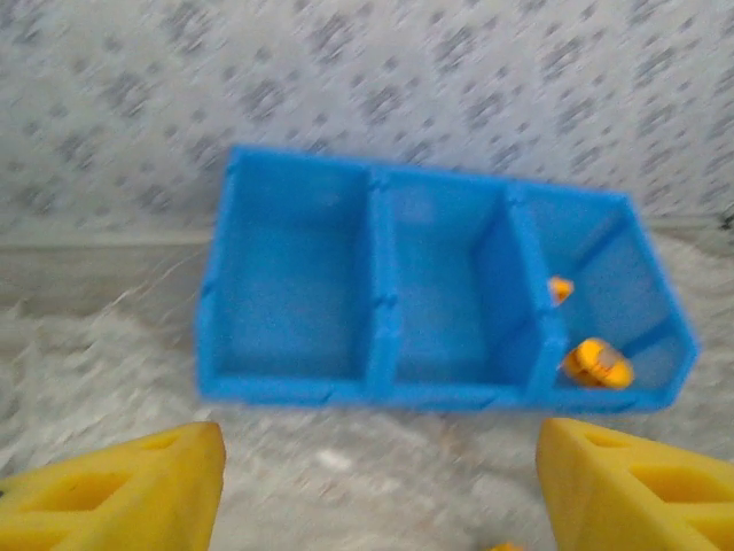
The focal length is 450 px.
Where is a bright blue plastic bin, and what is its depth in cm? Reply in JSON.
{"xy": [329, 253], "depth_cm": 53.8}
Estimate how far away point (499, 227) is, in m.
0.501
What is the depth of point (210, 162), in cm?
47.0
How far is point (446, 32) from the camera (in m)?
0.399
